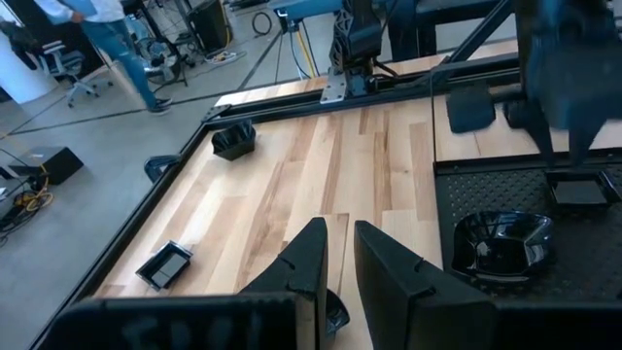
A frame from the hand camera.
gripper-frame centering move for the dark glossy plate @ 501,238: 18.7 cm to the right / 11.7 cm down
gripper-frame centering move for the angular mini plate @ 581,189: 29.8 cm to the right / 7.9 cm down
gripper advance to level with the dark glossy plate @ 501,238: 19.1 cm
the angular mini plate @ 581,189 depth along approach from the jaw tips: 23.7 cm
